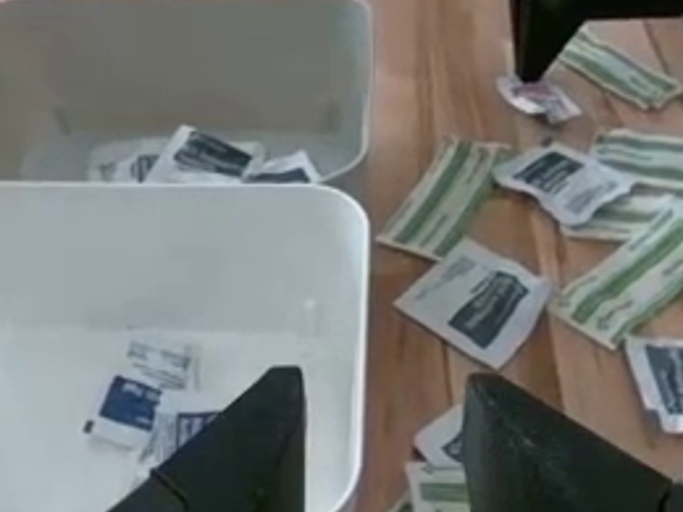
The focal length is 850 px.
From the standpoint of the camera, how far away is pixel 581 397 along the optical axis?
13.45 inches

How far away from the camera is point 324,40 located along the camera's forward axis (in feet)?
1.396

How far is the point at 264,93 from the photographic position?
44.7 centimetres

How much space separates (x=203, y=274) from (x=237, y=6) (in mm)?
149

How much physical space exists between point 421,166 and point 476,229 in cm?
5.3

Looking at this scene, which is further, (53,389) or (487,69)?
(487,69)

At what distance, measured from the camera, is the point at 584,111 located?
471 mm

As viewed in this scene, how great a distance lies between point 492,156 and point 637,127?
82 millimetres

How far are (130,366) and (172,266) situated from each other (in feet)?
0.144

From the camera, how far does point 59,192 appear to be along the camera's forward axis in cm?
31.7

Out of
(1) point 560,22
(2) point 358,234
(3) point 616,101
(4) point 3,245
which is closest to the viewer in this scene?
(2) point 358,234

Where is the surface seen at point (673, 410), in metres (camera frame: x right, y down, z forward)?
(0.129, 0.060, 0.332)

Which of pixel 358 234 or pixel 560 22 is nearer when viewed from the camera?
pixel 358 234

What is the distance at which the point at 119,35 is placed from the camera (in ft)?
1.407

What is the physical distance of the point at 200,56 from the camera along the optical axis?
1.429 ft

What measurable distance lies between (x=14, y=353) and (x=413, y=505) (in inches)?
7.17

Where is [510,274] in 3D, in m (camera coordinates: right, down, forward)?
(0.076, 0.008, 0.385)

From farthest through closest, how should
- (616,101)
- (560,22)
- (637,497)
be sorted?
(616,101) > (560,22) > (637,497)

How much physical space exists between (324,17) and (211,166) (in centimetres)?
9.2

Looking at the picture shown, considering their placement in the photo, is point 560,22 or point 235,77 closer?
point 560,22

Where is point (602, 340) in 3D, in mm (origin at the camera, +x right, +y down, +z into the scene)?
(109, 35, 359)

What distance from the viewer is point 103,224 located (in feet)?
1.074

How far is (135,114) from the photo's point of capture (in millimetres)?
458
